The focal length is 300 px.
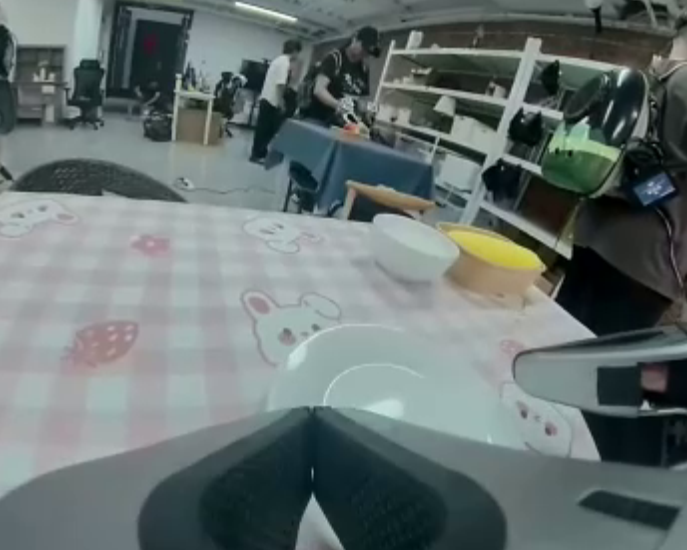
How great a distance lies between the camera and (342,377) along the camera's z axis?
0.602 ft

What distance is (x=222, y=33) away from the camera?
4.627 metres

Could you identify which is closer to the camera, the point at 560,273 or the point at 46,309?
the point at 46,309

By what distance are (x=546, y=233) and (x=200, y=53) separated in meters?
6.376

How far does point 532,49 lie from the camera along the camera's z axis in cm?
192.2

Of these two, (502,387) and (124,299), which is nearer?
(124,299)

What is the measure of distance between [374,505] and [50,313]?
0.682ft

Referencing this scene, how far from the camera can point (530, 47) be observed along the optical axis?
192.7 centimetres

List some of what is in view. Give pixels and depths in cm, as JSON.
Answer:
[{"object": "white plate", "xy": [398, 373], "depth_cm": 20.0}]

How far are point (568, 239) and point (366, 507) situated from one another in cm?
266.7

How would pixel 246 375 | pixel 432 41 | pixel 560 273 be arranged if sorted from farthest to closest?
pixel 432 41
pixel 560 273
pixel 246 375

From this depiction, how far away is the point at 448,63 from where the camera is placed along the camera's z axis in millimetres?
2986

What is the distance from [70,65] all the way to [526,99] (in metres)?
6.215

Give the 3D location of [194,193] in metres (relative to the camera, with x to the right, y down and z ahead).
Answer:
(-1.291, -0.717, 2.386)

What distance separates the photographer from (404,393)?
0.620 feet

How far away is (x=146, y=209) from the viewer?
290 mm

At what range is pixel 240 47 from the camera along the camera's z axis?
492.5 cm

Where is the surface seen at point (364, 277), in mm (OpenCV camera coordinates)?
(22, 2, 312)
